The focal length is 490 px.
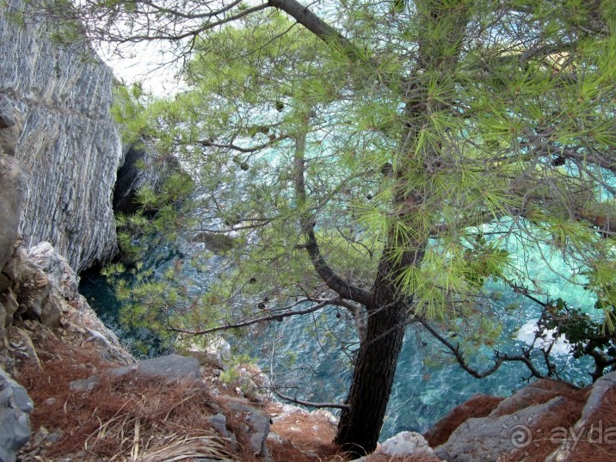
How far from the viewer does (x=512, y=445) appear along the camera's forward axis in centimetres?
216

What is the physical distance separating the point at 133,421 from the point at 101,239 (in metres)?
6.55

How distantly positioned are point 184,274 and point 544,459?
239 inches

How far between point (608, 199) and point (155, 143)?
2722mm

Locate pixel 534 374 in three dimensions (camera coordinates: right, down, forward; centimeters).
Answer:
(161, 102, 346)

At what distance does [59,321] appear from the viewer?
286 centimetres

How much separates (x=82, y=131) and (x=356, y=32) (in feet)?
21.4

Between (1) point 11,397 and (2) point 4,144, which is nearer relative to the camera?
(1) point 11,397

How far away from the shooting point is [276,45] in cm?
312

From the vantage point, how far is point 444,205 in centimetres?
170

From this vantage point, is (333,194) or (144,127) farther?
(144,127)

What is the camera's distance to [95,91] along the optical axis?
26.2 ft

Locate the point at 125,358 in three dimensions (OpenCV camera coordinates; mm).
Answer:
(-1150, 801, 3118)

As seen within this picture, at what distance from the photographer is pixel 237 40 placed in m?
3.13

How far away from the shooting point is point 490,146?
170 centimetres

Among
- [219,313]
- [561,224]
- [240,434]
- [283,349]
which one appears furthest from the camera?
[283,349]

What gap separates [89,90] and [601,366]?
7800 millimetres

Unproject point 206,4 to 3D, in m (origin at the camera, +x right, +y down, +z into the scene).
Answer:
(-0.55, -1.22, 2.66)

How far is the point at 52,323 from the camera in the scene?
278 centimetres

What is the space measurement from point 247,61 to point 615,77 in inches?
86.4

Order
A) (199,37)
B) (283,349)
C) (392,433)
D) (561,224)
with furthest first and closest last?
(283,349) → (392,433) → (199,37) → (561,224)

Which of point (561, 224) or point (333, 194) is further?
point (333, 194)

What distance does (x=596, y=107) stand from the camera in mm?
1505
